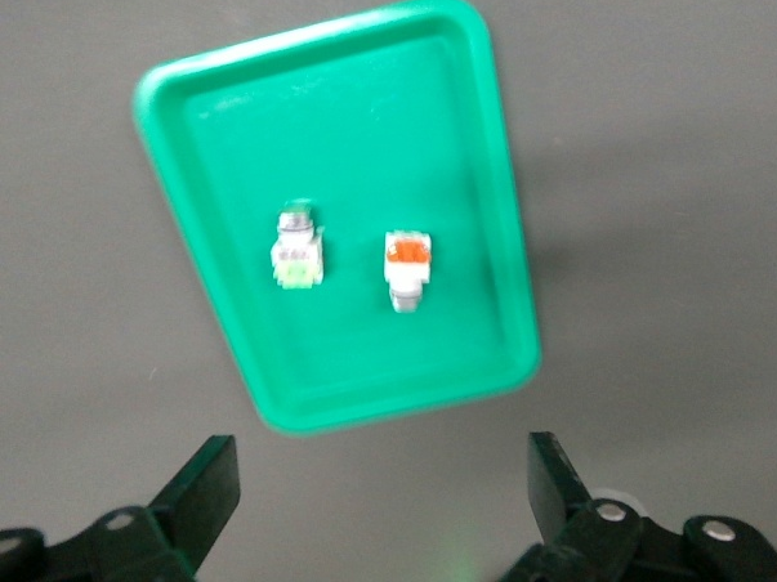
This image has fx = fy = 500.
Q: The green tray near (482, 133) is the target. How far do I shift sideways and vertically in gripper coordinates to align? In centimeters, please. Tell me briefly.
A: Move 6.1 cm to the right and 15.4 cm up.
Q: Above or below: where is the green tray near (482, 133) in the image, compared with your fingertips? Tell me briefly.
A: The green tray near (482, 133) appears above the fingertips in the image.
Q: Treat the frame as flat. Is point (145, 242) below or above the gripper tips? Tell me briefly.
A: In the frame, point (145, 242) is above the gripper tips.
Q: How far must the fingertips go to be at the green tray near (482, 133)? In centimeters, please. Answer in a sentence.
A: Distance from the claw tips to the green tray is estimated at 28.5 cm.
